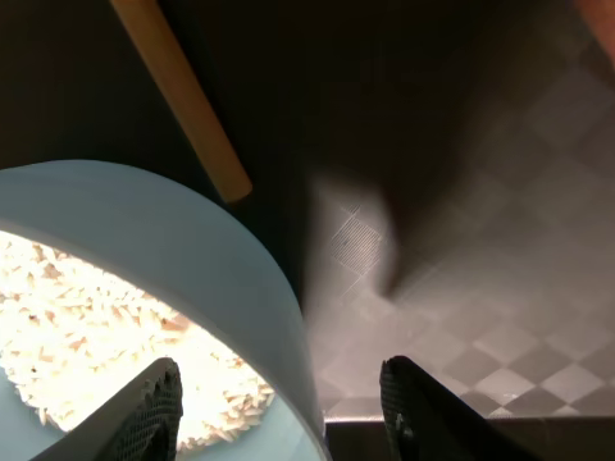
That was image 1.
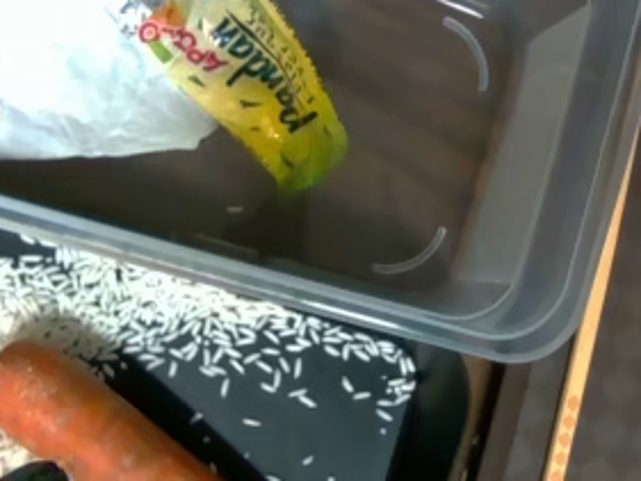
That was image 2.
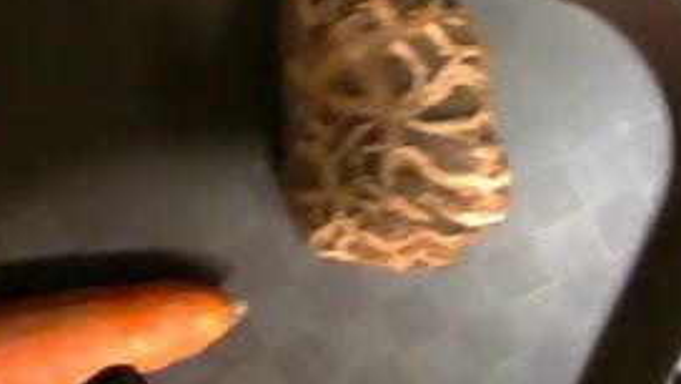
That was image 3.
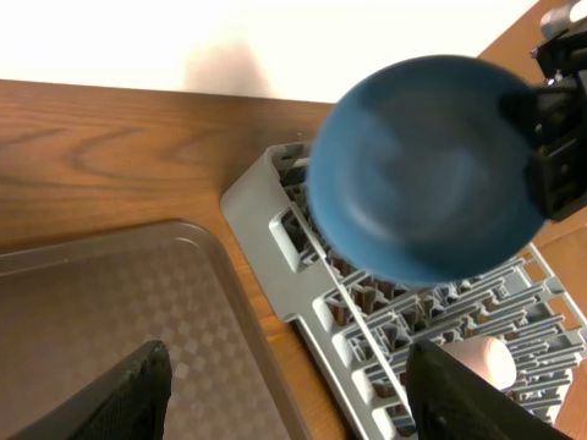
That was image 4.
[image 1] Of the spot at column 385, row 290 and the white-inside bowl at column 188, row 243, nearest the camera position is the white-inside bowl at column 188, row 243.
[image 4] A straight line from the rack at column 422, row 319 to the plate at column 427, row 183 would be 0.290 metres long.
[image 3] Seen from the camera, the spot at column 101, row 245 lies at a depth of 0.171 metres.
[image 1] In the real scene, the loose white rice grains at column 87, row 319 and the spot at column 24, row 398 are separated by 0.046 metres, point to point.
